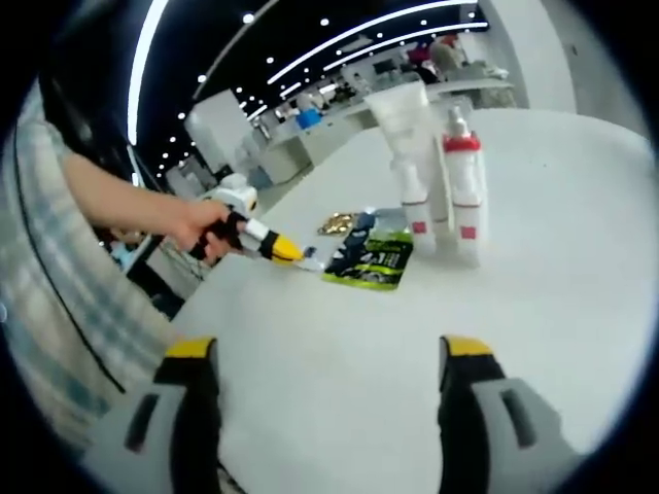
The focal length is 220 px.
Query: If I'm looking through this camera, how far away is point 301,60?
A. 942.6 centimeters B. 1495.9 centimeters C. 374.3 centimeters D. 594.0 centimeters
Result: C
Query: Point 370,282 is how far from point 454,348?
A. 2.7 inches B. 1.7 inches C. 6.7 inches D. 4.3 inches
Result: C
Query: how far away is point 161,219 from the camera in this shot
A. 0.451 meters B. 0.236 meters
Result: B
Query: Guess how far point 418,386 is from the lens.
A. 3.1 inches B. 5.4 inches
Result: B
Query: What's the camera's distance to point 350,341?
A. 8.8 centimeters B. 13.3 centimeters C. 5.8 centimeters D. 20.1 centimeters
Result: D
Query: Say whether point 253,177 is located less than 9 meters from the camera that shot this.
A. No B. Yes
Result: B
